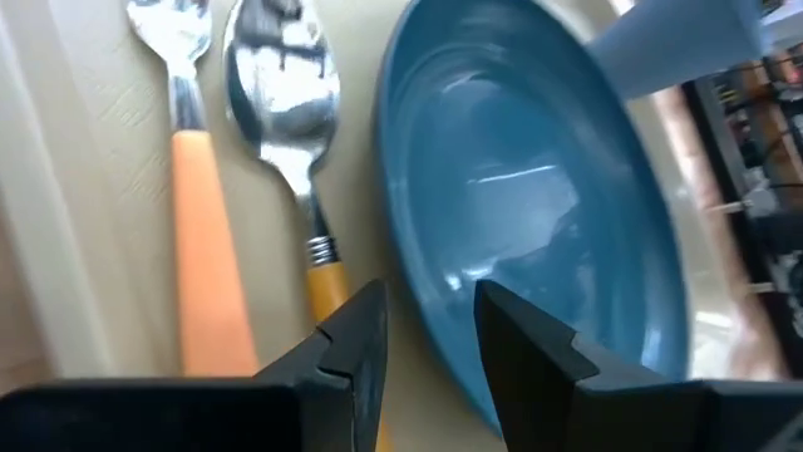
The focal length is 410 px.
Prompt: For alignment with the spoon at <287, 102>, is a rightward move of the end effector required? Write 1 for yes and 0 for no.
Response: 0

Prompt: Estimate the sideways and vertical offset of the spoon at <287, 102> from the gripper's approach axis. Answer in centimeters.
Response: Move 5.3 cm left and 4.8 cm up.

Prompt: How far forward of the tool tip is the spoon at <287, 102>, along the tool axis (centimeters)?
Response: Something like 5.8 cm.

